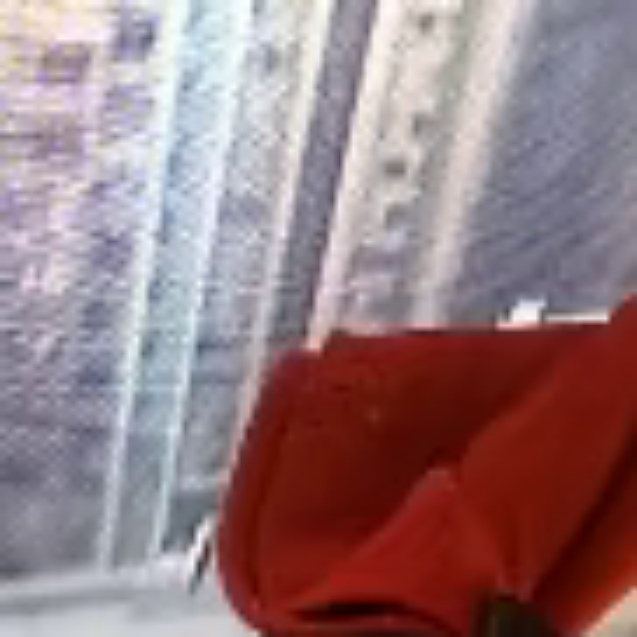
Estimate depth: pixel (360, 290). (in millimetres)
Roughly 240 mm
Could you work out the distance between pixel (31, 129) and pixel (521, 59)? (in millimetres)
Roughly 66 mm
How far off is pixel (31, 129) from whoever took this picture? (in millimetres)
Roughly 207 mm
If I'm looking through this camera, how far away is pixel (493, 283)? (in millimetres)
Roughly 249 mm
